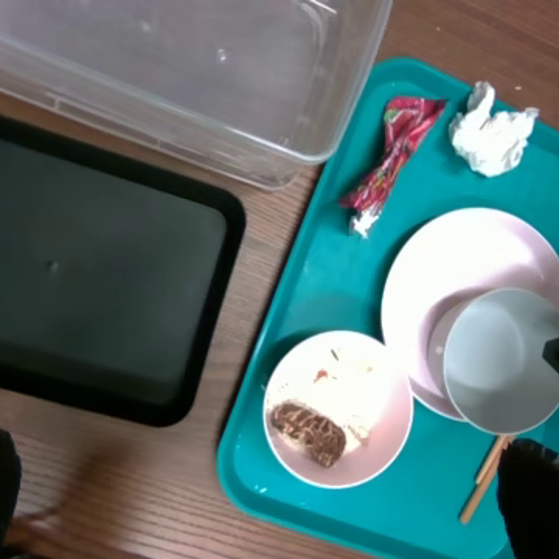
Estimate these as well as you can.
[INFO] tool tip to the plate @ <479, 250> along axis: 349 millimeters
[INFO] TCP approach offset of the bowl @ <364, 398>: 264 millimeters
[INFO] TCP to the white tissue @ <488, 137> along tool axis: 371 millimeters
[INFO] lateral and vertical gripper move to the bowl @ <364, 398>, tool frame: Right: 86 millimeters and down: 201 millimeters
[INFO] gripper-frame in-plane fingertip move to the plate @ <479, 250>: Right: 197 millimeters and down: 103 millimeters
